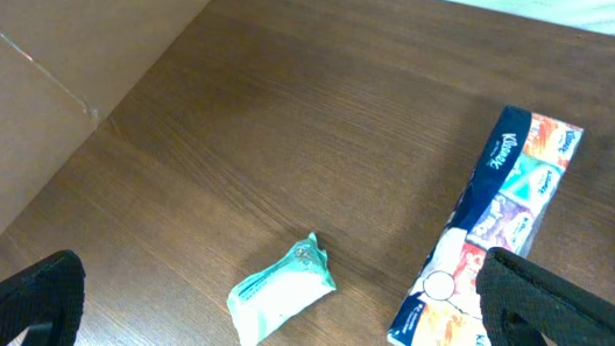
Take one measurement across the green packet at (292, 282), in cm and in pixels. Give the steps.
True size ≈ 11.3 cm
Edges: (234, 322), (327, 258)
Apparent size = √((327 − 234)² + (322 − 258)²) = 113 px
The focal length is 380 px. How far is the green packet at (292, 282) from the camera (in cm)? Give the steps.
Depth = focal length × true size ÷ apparent size = 380 × 11.3 ÷ 113 = 38.0 cm
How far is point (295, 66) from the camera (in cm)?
57.2
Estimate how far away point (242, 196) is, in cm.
48.2
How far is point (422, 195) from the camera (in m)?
0.429
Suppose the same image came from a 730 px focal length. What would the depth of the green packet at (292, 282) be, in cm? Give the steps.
Depth = focal length × true size ÷ apparent size = 730 × 11.3 ÷ 113 = 73.0 cm
